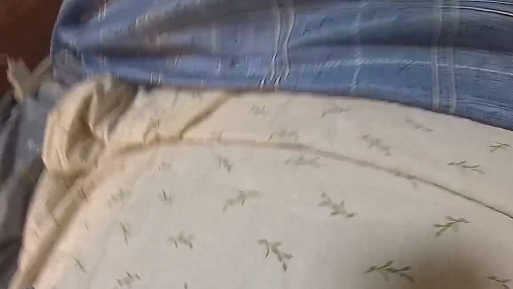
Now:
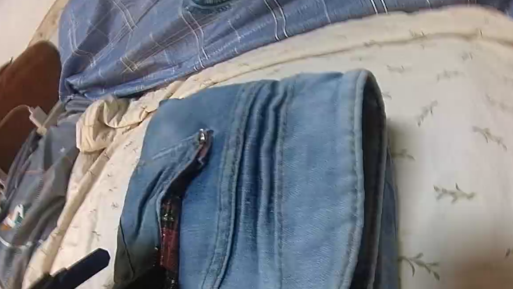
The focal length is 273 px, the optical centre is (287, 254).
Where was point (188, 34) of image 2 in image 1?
[265, 14]
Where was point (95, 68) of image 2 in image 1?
[101, 23]
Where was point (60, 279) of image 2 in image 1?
moved
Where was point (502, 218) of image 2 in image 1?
out of view
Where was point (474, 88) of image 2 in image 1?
out of view
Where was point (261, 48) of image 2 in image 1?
[400, 108]
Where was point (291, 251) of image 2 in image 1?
out of view
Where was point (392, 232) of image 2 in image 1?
out of view
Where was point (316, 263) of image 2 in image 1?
out of view
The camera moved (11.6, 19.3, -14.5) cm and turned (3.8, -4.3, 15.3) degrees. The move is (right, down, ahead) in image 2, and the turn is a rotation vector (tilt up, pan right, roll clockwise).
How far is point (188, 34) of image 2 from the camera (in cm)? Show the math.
Same point in image 1: (265, 14)
Lens distortion: too large to triangulate
Depth by eye ≈ 35.5 cm
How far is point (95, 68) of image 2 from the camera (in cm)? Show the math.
Same point in image 1: (101, 23)
Lens distortion: too large to triangulate
Depth by eye ≈ 39.3 cm
